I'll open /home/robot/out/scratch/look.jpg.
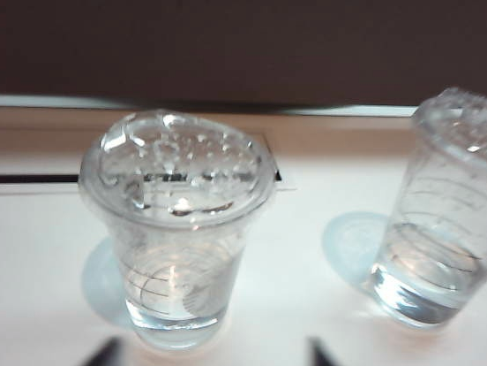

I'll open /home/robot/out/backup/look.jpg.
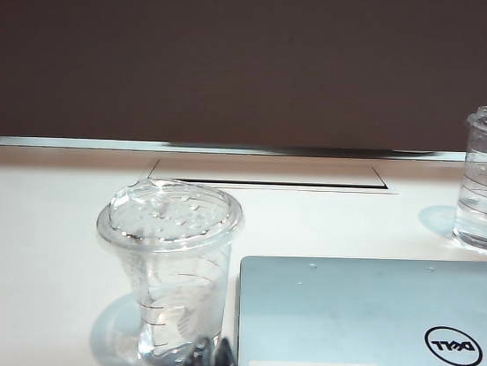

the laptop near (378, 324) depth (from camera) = 31.8 cm
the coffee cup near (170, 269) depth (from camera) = 24.0 cm
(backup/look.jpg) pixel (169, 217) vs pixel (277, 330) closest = pixel (169, 217)
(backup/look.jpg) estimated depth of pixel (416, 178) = 66.0 cm
